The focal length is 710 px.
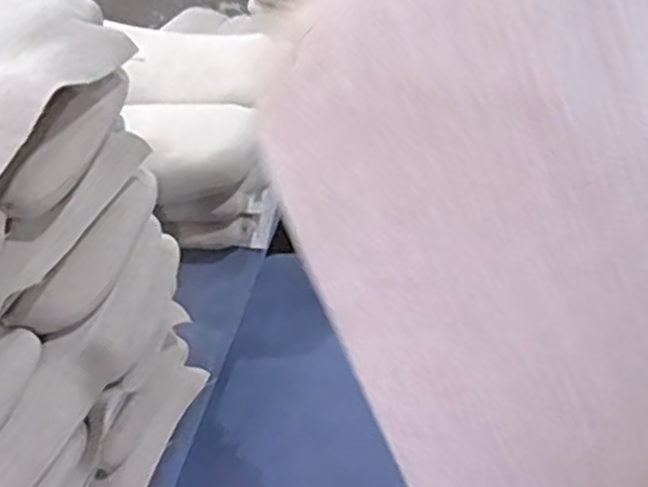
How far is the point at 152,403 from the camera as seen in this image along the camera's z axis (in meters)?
0.79

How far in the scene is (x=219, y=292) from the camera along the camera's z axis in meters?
1.03

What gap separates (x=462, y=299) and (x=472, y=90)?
0.11 m

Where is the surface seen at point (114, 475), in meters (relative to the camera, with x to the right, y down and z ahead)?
(-0.220, 0.243, 0.723)

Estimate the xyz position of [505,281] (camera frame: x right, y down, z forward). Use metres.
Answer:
(0.094, 0.020, 0.365)

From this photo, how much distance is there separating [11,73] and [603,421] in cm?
43.4

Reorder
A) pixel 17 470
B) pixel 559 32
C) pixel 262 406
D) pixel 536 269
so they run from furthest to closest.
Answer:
pixel 262 406, pixel 17 470, pixel 536 269, pixel 559 32

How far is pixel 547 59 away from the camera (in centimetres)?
32.6

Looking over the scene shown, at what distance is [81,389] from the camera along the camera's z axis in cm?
59.9

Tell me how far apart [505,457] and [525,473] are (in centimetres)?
1.4

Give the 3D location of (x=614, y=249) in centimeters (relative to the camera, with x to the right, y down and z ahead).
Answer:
(13.9, 0.3, 34.1)

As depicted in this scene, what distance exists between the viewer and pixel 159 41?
123.4cm

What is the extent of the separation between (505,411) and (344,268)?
0.399 feet

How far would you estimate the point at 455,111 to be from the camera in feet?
1.15

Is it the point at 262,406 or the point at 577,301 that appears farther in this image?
the point at 262,406

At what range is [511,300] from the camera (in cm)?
36.7

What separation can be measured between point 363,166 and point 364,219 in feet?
0.10

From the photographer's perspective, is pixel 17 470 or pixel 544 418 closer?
pixel 544 418

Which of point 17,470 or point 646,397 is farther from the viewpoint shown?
point 17,470

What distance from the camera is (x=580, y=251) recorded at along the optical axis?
1.137 ft

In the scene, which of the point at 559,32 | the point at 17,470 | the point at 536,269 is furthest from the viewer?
the point at 17,470

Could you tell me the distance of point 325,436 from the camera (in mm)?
840

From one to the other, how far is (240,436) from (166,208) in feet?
1.12
